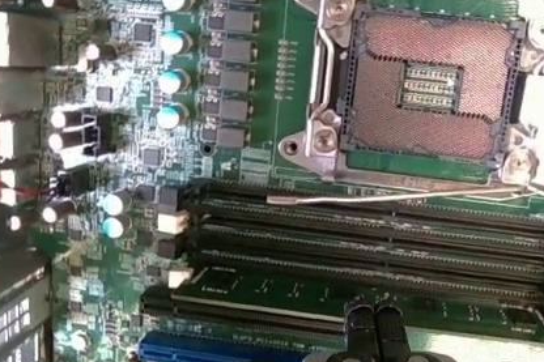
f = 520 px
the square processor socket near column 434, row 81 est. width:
0.059 m
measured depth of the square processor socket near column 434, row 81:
0.182 m
